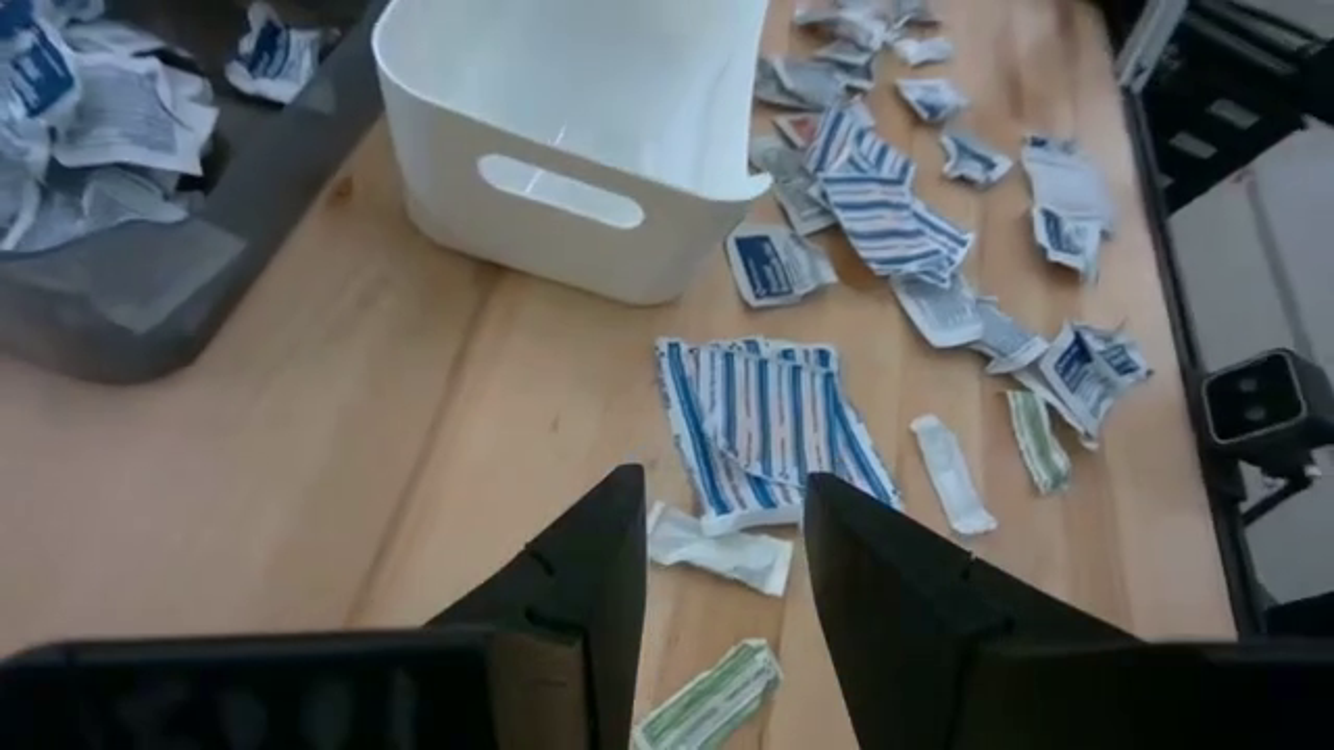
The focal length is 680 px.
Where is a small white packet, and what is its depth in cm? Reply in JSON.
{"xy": [720, 548], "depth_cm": 25.2}
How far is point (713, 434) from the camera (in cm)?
27.3
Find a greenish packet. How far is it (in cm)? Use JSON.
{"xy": [709, 698], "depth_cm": 23.1}
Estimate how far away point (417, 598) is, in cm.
21.6
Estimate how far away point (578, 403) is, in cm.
26.4
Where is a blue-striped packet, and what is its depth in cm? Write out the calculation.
Pixel: (761, 428)
Endpoints: (762, 340), (791, 521)
Size in pixels = sqrt((791 - 762)^2 + (521 - 340)^2) = 183 px
Physical size ≈ 8.1 cm
Distance from the camera = focal length * physical size / size in pixels = 680 * 8.1 / 183 = 30.1 cm
